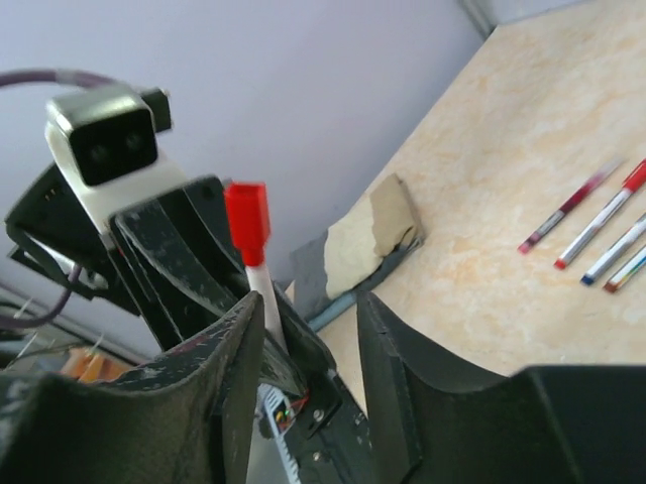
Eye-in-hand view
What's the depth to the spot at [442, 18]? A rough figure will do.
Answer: The depth is 83 cm.
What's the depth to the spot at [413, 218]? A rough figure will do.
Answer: The depth is 59 cm.
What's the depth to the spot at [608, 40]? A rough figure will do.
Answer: The depth is 54 cm.
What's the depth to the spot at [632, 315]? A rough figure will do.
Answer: The depth is 33 cm.
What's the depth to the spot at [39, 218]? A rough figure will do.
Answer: The depth is 25 cm.
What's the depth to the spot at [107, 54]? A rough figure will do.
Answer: The depth is 65 cm.
